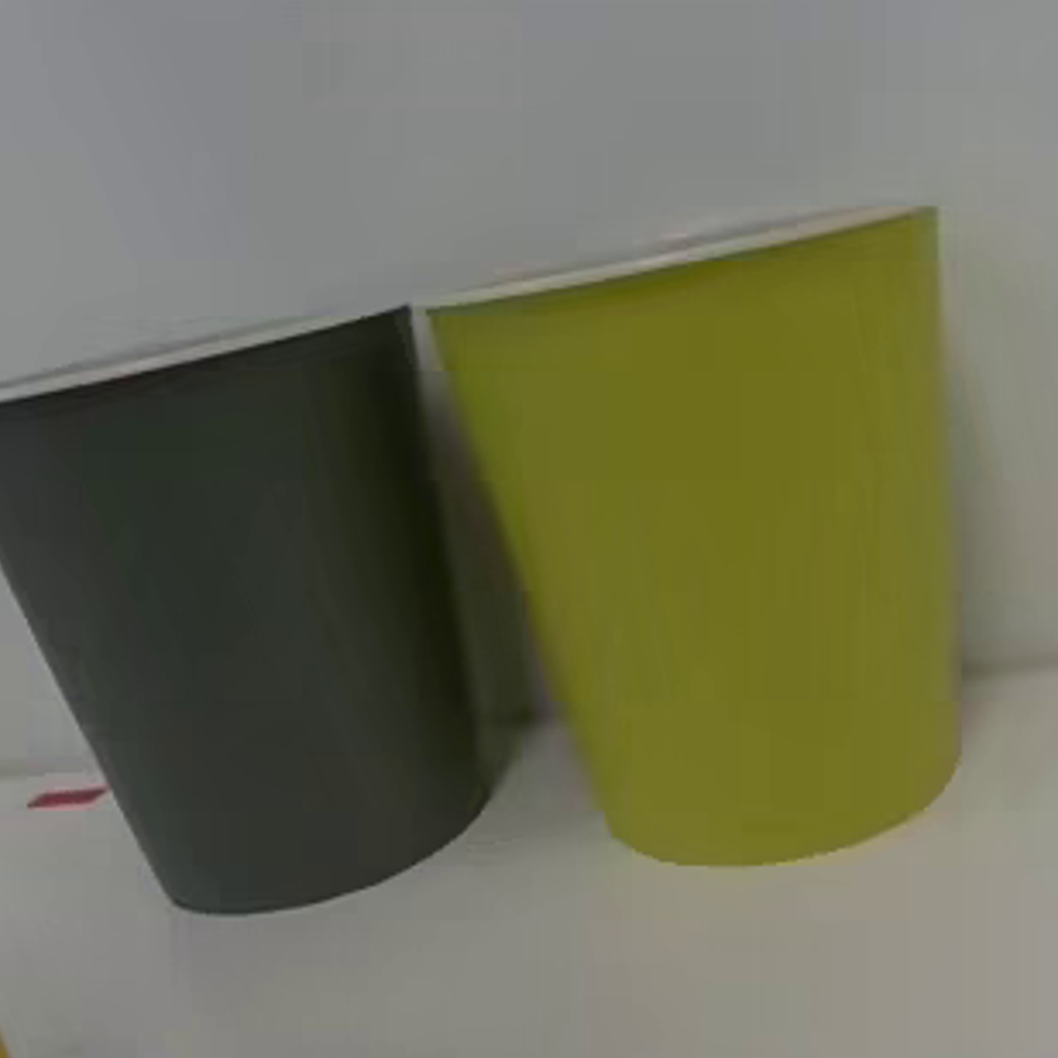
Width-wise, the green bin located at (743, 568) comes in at 16.9 cm.
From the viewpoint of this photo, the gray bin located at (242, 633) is 52.1 cm away.
